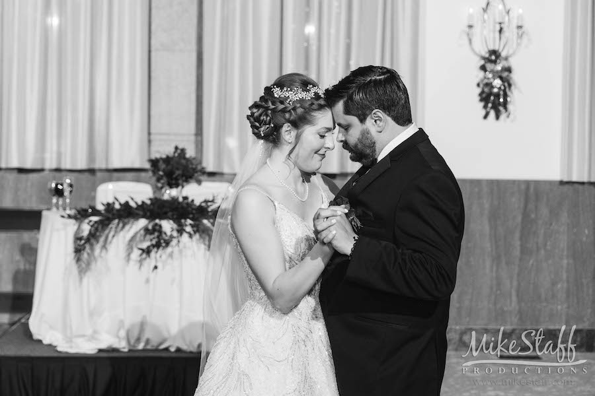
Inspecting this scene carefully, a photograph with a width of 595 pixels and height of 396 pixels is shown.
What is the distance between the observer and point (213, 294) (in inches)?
102

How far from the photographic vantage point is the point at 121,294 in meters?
4.50

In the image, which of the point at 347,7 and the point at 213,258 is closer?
the point at 213,258

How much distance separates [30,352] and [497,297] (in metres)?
3.61

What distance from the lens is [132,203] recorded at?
5414mm

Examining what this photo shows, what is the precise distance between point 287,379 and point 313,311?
24 cm

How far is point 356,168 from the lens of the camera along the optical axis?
602 centimetres

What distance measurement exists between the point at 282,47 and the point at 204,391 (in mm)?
4462

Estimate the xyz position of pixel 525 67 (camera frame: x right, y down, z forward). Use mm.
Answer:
(1966, -1124, 5914)

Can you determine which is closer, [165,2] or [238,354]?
[238,354]

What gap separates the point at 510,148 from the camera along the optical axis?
19.5 feet

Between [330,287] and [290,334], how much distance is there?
219mm

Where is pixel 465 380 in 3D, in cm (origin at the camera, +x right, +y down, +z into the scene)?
(111, 121, 455)

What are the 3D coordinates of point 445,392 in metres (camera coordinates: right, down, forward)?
(0.93, 1.22, 4.30)

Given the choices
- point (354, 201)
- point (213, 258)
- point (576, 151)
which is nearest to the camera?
point (354, 201)

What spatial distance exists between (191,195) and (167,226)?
1.10m

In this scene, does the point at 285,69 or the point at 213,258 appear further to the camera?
the point at 285,69

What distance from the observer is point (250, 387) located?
2109 millimetres

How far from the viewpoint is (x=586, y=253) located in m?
5.70

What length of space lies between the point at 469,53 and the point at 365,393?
456cm

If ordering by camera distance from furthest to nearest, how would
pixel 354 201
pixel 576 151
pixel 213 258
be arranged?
1. pixel 576 151
2. pixel 213 258
3. pixel 354 201

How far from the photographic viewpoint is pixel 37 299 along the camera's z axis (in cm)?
464

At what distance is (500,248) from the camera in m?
5.70
